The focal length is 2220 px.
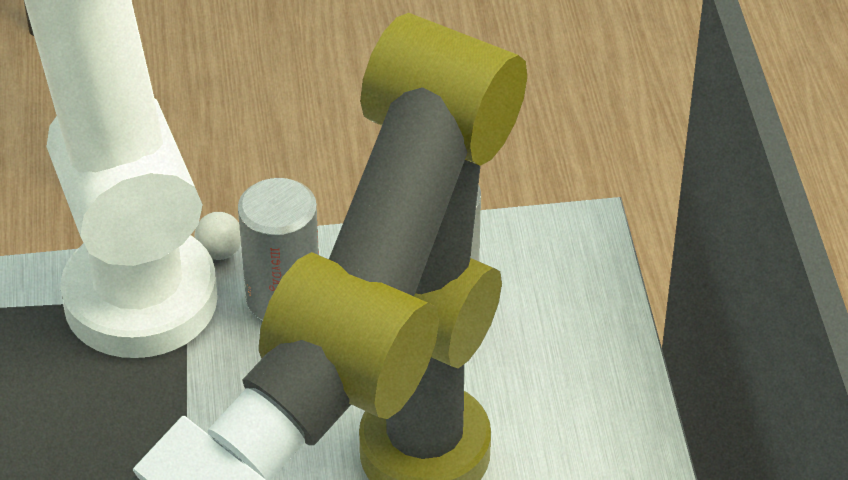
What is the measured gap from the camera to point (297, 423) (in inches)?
56.20

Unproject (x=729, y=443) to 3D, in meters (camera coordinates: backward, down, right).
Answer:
(-1.960, 0.179, 0.269)

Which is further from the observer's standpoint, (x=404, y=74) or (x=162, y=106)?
(x=162, y=106)

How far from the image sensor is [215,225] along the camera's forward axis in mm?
1961

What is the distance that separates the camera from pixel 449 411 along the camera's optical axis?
1.759 meters

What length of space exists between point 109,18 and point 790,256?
0.544 metres

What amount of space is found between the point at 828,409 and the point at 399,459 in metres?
0.362

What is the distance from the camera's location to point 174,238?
72.07 inches

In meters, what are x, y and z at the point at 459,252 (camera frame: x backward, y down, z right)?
(-1.637, 0.009, 0.026)

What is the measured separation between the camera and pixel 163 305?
6.244 feet

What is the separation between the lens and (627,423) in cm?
186.1

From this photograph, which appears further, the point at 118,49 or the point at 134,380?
the point at 134,380

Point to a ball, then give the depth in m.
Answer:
(219, 235), 1.959 m

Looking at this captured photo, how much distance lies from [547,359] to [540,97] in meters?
1.336

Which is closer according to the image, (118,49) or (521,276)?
(118,49)

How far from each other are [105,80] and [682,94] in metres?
1.628

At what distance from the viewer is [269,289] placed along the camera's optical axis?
6.233 feet

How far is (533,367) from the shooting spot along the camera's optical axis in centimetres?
190.3
